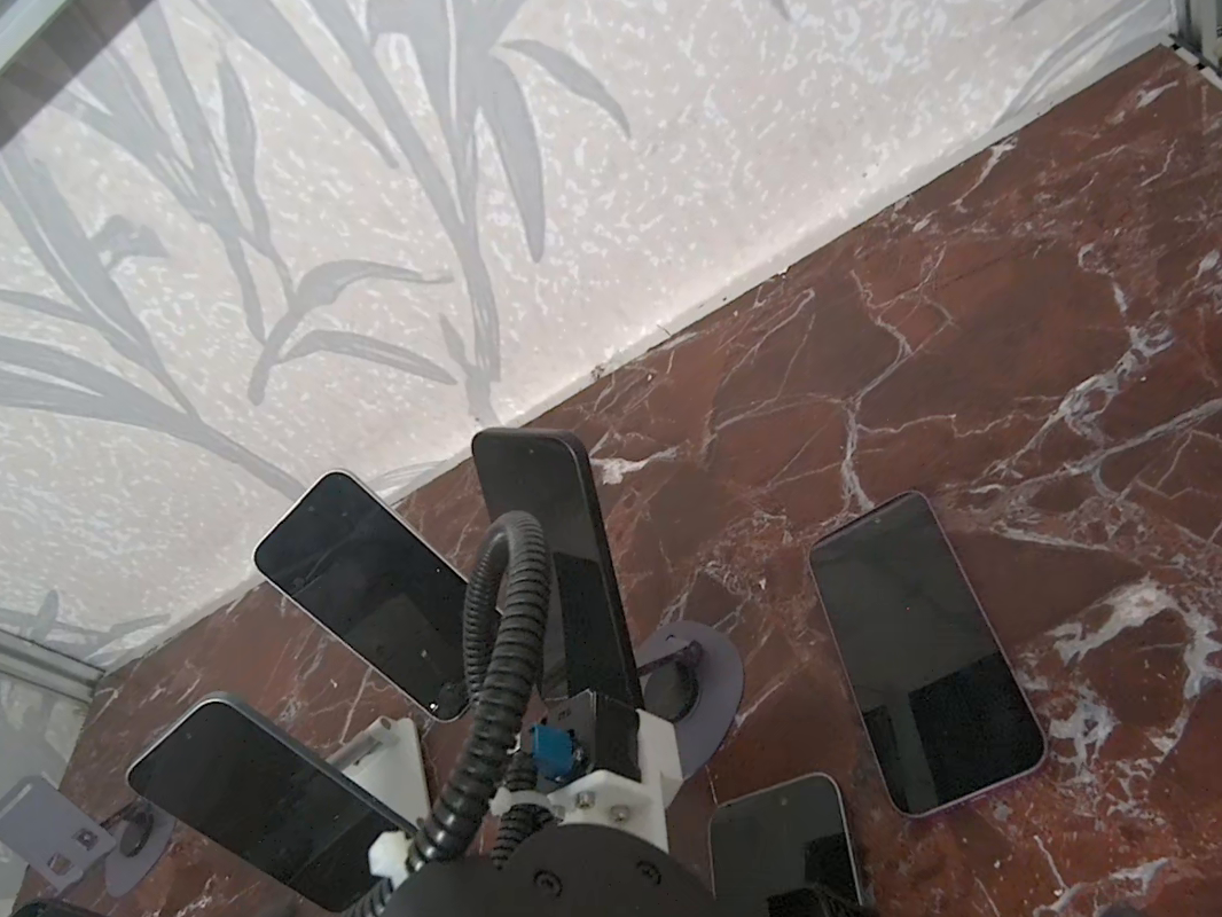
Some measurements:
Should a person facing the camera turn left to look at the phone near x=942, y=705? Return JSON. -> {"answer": "yes"}
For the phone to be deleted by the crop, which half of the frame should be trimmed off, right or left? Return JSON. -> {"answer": "right"}
